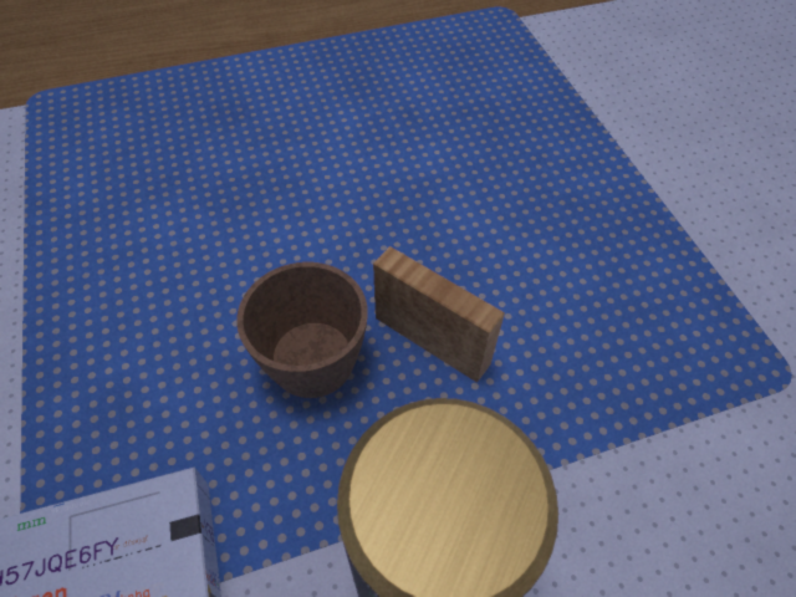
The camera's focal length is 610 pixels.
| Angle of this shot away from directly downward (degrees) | 34 |
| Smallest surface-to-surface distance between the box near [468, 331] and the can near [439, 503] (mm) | 68 |
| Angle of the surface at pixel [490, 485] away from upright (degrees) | 90 |
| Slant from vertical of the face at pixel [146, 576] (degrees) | 90 |
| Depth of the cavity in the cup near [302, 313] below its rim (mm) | 43 |
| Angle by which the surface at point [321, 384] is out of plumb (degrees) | 12 |
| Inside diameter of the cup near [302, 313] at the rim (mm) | 58 |
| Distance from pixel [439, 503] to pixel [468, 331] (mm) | 134 |
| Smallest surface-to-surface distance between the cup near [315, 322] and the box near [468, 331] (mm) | 12 |
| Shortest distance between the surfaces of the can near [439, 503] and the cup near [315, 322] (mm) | 62 |
